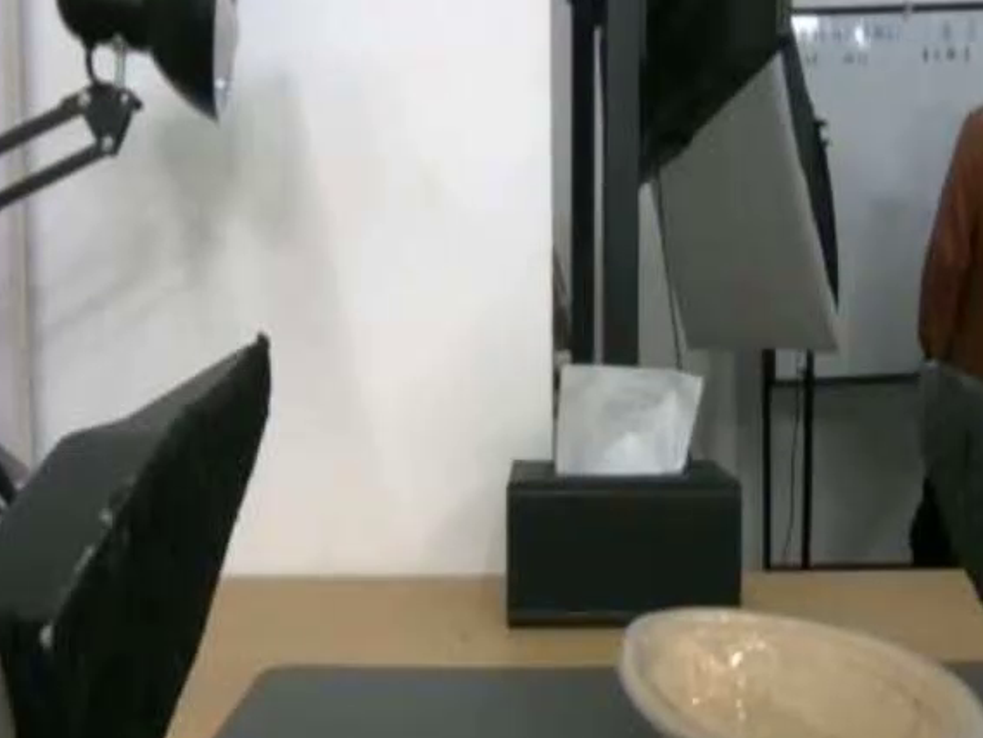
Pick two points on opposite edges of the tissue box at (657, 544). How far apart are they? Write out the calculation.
True size ~ 19.9 cm
Opposite edges: (507, 544), (740, 544)
Apparent size = 740 - 507 = 233 px
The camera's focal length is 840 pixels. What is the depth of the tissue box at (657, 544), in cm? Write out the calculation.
Depth = focal length * true size / apparent size = 840 * 19.9 / 233 = 71.7 cm
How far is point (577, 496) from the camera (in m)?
0.716
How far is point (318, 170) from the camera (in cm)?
86.6
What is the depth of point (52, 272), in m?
0.867
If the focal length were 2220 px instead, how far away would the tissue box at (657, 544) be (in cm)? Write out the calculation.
Depth = focal length * true size / apparent size = 2220 * 19.9 / 233 = 189.6 cm
